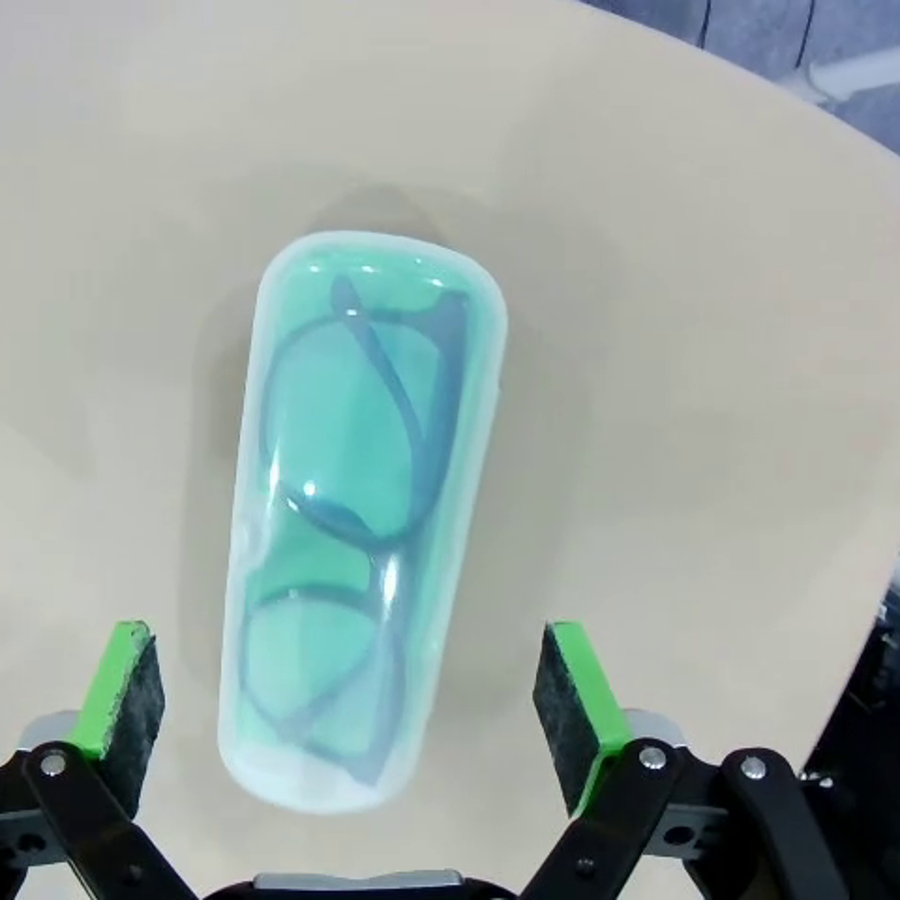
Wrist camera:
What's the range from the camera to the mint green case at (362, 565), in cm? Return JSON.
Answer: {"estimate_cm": 18.6}
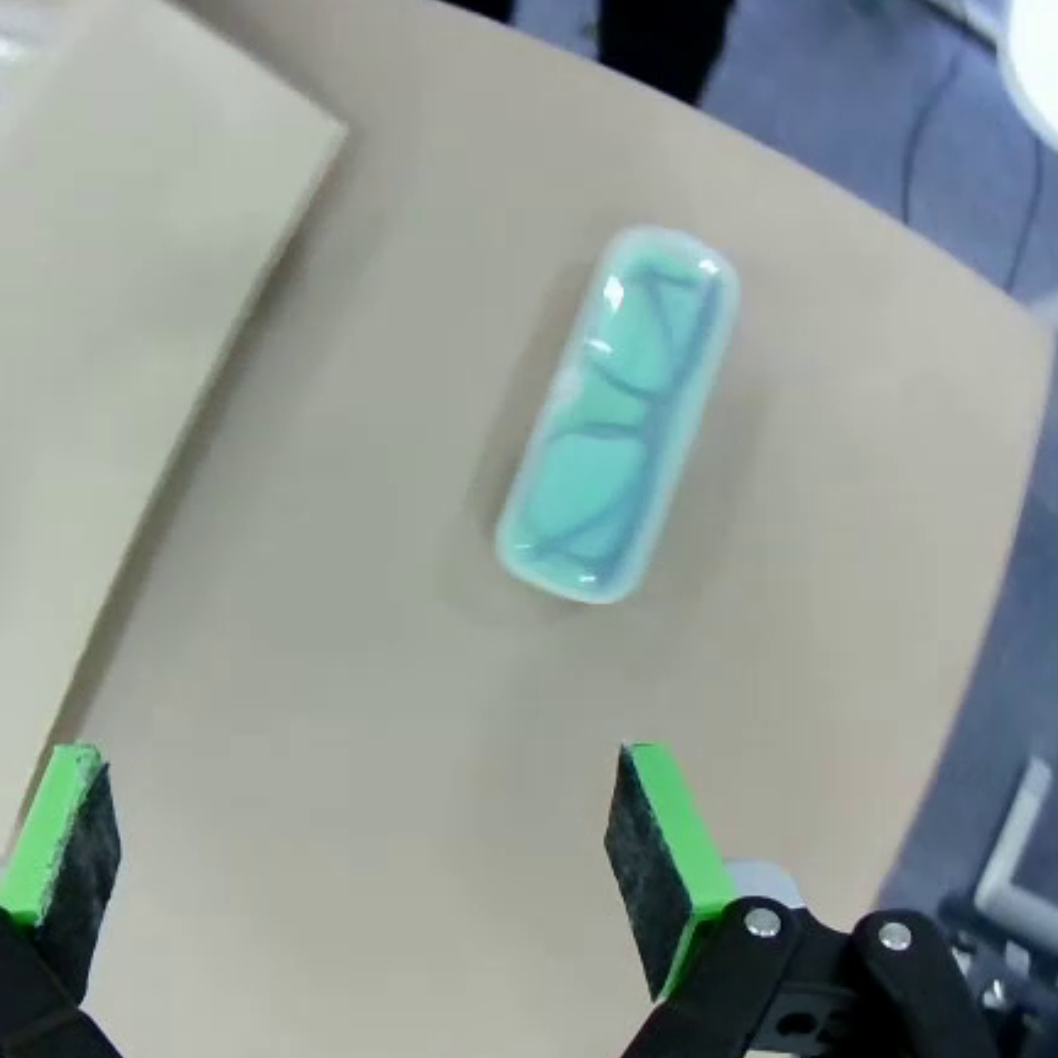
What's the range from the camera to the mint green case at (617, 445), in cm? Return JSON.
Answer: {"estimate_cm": 35.1}
